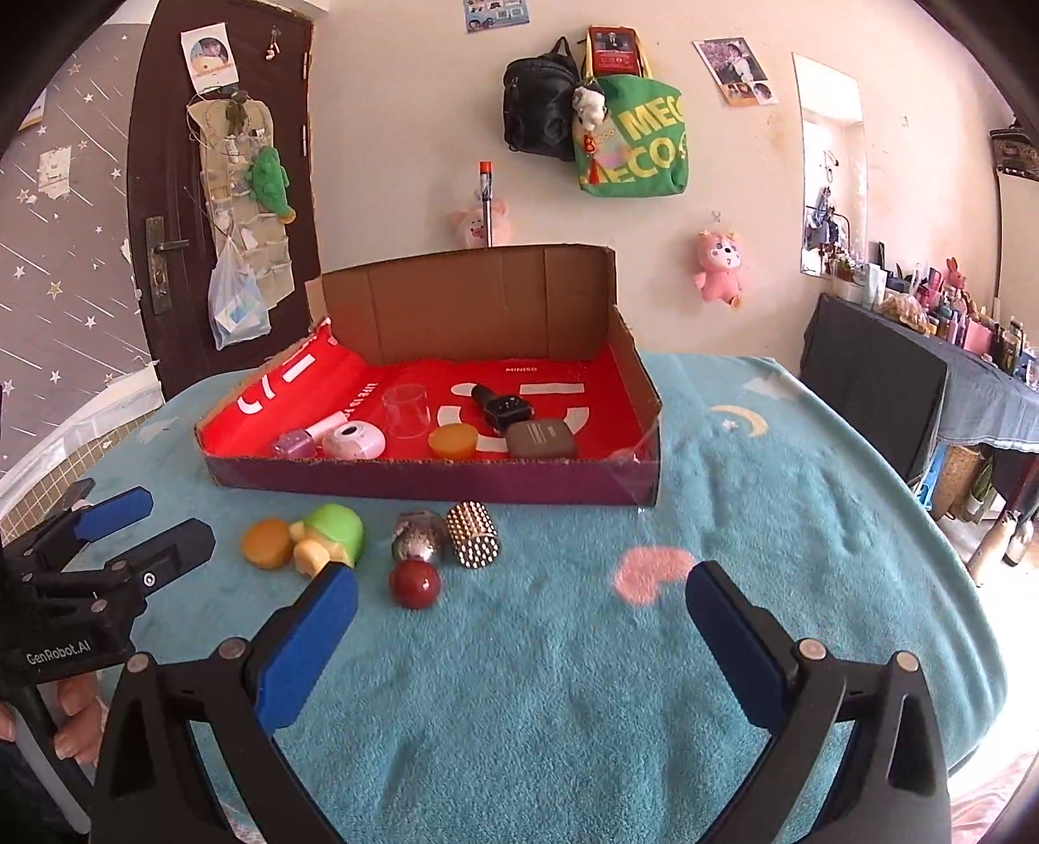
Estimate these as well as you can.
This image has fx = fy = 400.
**I need the 3D location of the moon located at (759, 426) in the camera's coordinate frame (x right, y down, z forward). What is it in m?**
(0.225, -0.023, 0.328)

**position of the studded gold cylinder wrt camera, x right, y down, z forward, units m?**
(-0.024, 0.044, 0.205)

**Tell me the coordinates of the cup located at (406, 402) in the camera's frame of reference, where the axes are x right, y down, z forward, in m.**
(-0.092, -0.038, 0.309)

